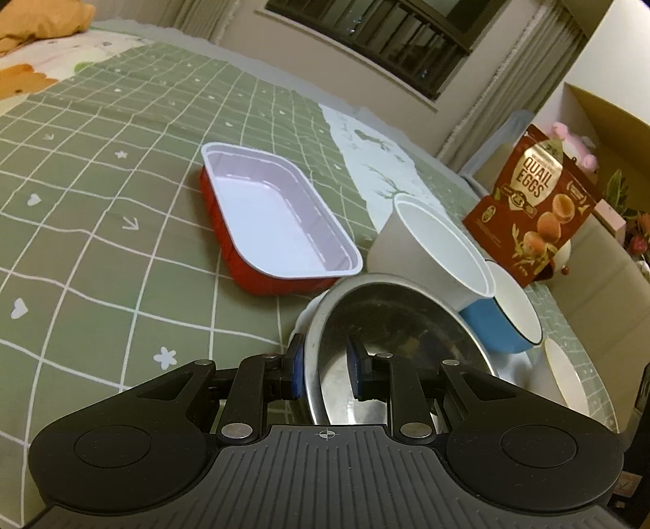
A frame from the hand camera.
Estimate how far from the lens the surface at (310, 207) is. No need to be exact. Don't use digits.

thirty-one centimetres

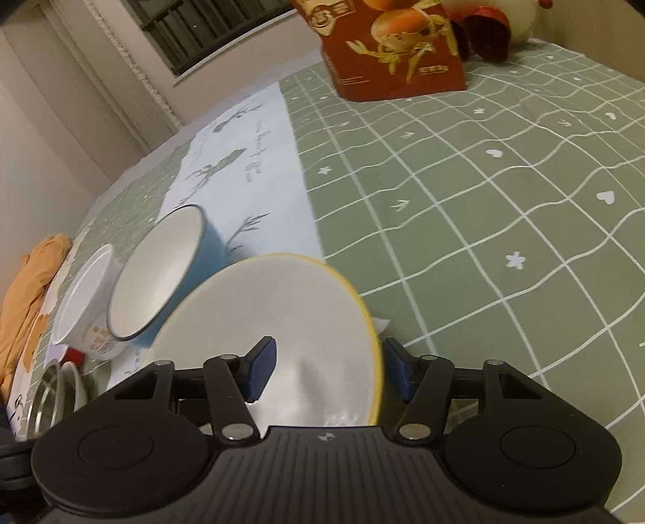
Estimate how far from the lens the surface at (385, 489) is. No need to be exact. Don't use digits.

four centimetres

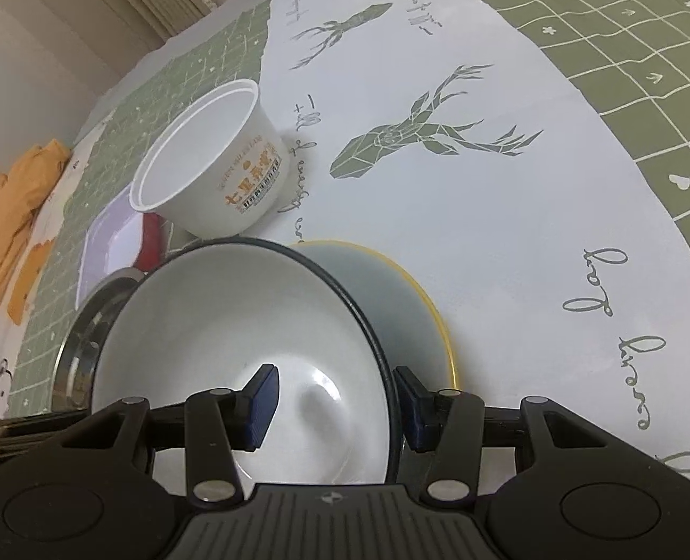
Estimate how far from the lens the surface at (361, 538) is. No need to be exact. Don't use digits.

five centimetres

